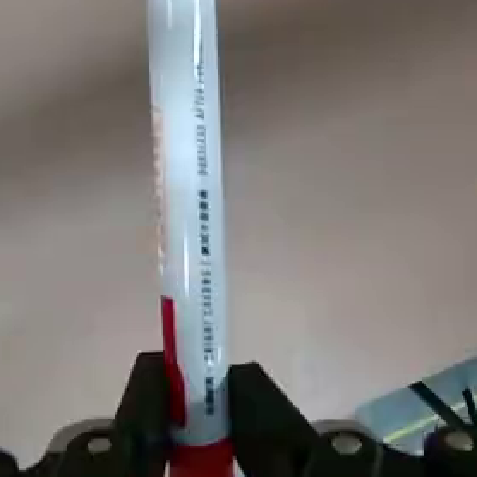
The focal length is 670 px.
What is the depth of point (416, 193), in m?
0.801
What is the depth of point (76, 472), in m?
0.102
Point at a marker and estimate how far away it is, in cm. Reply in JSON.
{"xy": [182, 31], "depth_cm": 13.8}
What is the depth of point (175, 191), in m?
0.141
